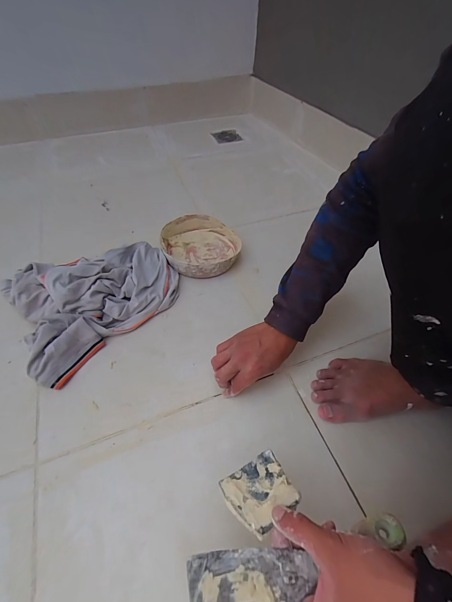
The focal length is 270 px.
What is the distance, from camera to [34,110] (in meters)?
0.989

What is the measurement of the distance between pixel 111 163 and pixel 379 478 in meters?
1.084

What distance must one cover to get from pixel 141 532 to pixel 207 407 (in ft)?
0.568

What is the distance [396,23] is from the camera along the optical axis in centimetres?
43.6

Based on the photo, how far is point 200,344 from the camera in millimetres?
520

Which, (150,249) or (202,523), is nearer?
(202,523)

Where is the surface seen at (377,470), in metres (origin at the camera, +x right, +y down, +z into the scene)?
(0.224, 0.251, 0.404)

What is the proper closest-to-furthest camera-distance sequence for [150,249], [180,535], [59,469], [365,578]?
[365,578], [180,535], [59,469], [150,249]

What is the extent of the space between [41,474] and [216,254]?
0.507m

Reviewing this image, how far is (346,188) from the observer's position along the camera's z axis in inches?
14.22

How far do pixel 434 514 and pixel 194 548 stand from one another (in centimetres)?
31.4

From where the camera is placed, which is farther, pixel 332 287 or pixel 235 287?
pixel 235 287

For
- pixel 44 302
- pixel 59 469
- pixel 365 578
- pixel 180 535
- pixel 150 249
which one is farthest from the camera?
pixel 150 249

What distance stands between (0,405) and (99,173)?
72.1cm

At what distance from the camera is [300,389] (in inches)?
18.29

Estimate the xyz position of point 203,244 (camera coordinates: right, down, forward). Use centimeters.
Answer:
(-5.7, -14.0, 67.5)

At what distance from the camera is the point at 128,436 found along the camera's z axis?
413 mm

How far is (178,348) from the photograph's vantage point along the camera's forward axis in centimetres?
51.0

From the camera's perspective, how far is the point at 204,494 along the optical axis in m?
0.377

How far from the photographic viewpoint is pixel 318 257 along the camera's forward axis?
39.0 cm

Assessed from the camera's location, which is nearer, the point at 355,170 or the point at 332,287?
the point at 355,170

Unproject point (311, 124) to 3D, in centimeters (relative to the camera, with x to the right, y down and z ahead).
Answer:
(31.4, -64.7, 99.8)

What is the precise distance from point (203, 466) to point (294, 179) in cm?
85.6
